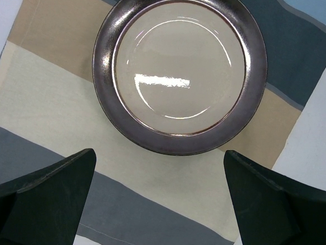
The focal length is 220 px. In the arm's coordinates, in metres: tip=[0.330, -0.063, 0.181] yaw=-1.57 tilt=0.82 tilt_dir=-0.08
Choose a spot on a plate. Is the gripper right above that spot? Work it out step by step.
Plate: pixel (178, 69)
Going straight down, the gripper lands at: (154, 135)
Gap right in the picture ≈ 0.033 m
Gap up in the picture ≈ 0.087 m
Picture right, in the arm's axes = (cos(yaw), sin(yaw)) = (cos(-1.57), sin(-1.57)) = (0.001, -1.000)
Picture up, in the arm's axes = (-sin(yaw), cos(yaw)) = (1.000, 0.001)
Move = gap right * picture right + gap up * picture up = 0.033 * (0.001, -1.000) + 0.087 * (1.000, 0.001) = (0.087, -0.033) m
New position = tip + move = (0.330, -0.063) + (0.087, -0.033) = (0.417, -0.096) m
Length of the move = sqrt(0.087^2 + (-0.033)^2) = 0.093 m
Lined up (within 0.02 m)? 0.093 >= 0.02, so no
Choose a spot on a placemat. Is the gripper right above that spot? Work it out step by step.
Placemat: pixel (53, 103)
Going straight down, the gripper lands at: (154, 135)
Gap right in the picture ≈ -0.136 m
Gap up in the picture ≈ 0.042 m
Picture right, in the arm's axes = (cos(yaw), sin(yaw)) = (cos(-1.57), sin(-1.57)) = (0.001, -1.000)
Picture up, in the arm's axes = (-sin(yaw), cos(yaw)) = (1.000, 0.001)
Move = gap right * picture right + gap up * picture up = -0.136 * (0.001, -1.000) + 0.042 * (1.000, 0.001) = (0.042, 0.136) m
New position = tip + move = (0.330, -0.063) + (0.042, 0.136) = (0.372, 0.073) m
Length of the move = sqrt(0.042^2 + 0.136^2) = 0.142 m
Lined up (within 0.02 m)? 0.142 >= 0.02, so no
